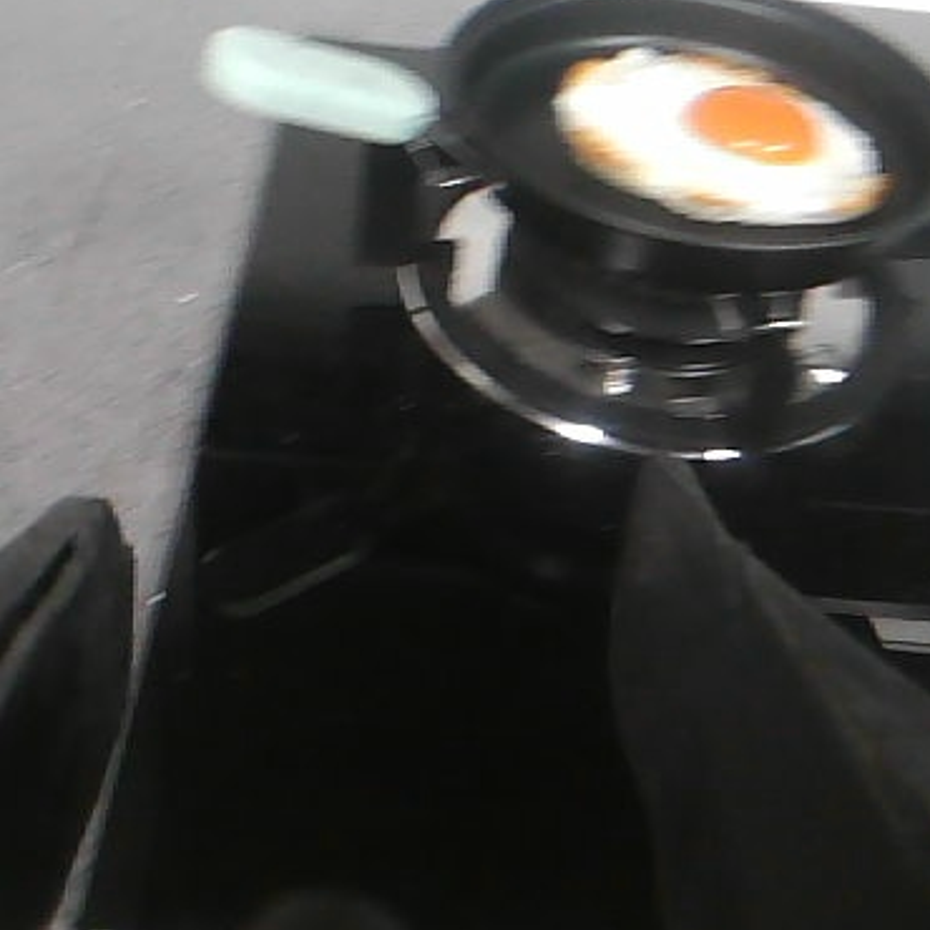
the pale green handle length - 65 mm
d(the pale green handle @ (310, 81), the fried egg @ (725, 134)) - 147 mm
